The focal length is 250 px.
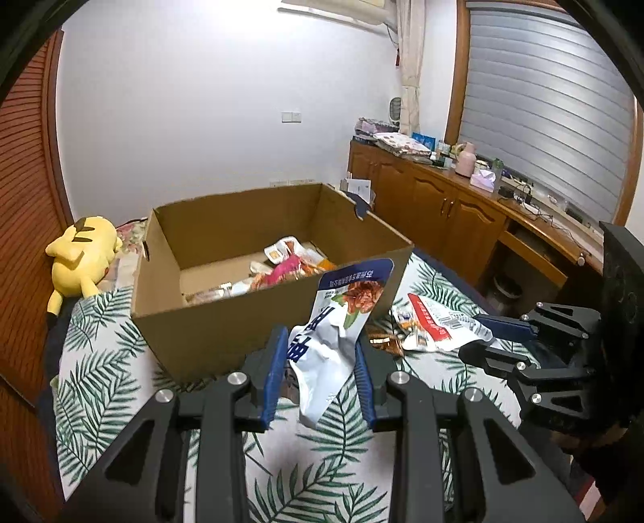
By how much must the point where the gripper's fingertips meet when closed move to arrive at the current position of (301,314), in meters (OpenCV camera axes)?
(-0.018, 0.013, 0.117)

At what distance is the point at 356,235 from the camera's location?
376 mm

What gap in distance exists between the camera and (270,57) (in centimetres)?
134.6

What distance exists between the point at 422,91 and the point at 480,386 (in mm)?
2244

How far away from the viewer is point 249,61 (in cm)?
130.2

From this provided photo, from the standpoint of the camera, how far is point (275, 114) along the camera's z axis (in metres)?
1.671

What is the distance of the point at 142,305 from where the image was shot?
182 mm

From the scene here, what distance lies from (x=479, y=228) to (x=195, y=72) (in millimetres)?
2137

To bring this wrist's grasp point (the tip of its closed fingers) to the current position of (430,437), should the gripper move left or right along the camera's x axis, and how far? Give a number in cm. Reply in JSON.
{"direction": "right", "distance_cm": 3.0}

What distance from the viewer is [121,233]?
35.14 inches

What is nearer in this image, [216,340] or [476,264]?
[216,340]

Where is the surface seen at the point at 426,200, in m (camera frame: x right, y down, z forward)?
(0.715, -0.447, 1.498)

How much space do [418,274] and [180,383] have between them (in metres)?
0.427

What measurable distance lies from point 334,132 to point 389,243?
2041mm

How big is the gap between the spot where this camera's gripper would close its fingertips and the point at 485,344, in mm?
117

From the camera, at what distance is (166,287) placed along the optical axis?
0.918 feet

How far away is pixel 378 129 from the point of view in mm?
1824

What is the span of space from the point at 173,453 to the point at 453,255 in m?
1.629

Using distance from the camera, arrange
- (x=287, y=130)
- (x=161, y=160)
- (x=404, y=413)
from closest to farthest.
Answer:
(x=404, y=413)
(x=161, y=160)
(x=287, y=130)

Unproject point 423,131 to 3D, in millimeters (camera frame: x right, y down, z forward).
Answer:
(889, -1159, 1752)

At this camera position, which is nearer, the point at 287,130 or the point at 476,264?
the point at 476,264

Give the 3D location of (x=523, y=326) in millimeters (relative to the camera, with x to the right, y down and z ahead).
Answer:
(158, 46, 139)

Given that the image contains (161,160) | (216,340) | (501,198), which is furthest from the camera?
(161,160)

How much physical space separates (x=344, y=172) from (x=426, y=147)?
876mm

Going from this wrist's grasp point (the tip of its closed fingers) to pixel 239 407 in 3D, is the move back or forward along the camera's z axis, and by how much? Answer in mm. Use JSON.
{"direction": "back", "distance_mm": 61}

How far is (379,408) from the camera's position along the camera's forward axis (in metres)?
0.069
